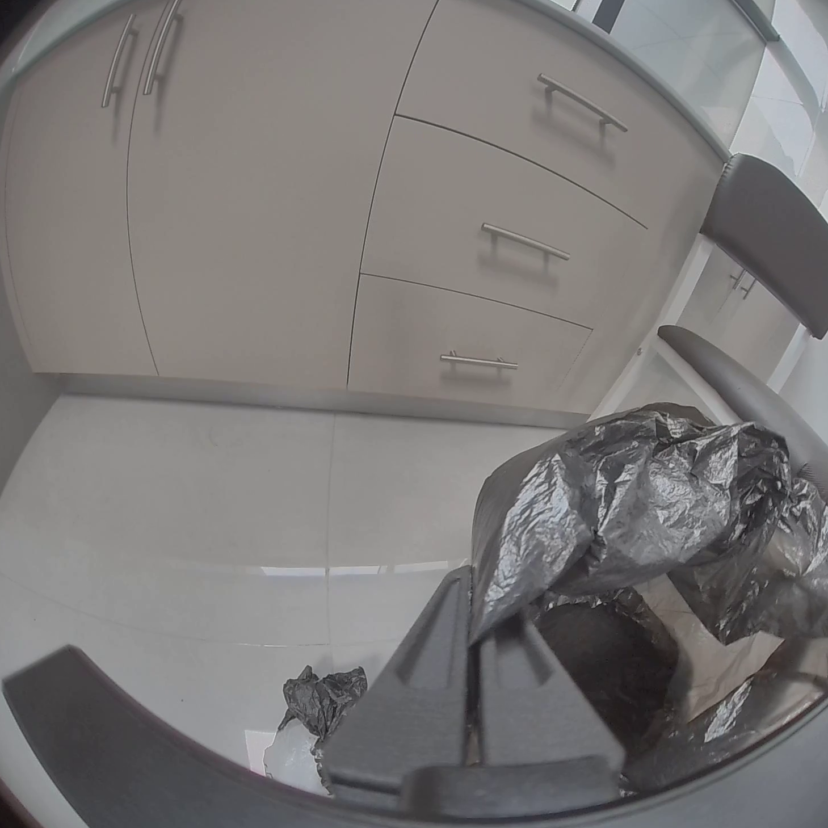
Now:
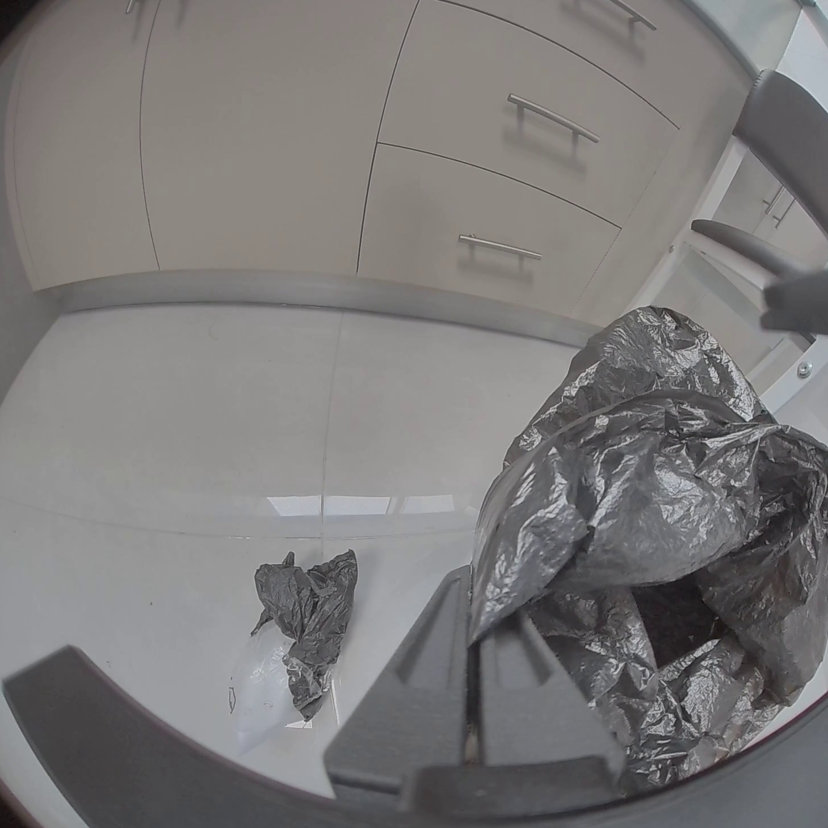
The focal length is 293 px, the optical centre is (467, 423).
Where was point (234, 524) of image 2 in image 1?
[251, 633]
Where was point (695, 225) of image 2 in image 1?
[661, 331]
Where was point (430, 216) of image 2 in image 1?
[413, 337]
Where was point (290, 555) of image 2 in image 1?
[308, 669]
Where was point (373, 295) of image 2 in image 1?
[362, 399]
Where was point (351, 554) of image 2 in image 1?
[360, 670]
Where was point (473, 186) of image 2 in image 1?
[452, 309]
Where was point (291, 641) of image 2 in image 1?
[316, 737]
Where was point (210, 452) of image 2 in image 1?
[221, 565]
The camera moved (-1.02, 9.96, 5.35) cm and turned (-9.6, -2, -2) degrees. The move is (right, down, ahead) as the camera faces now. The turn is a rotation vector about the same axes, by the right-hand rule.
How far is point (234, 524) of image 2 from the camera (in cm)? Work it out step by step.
Same point in image 1: (251, 633)
Lens distortion: too large to triangulate
Estimated depth ≈ 28.2 cm
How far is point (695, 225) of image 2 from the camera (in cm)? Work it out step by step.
Same point in image 1: (661, 331)
Lens distortion: too large to triangulate
Estimated depth ≈ 32.4 cm
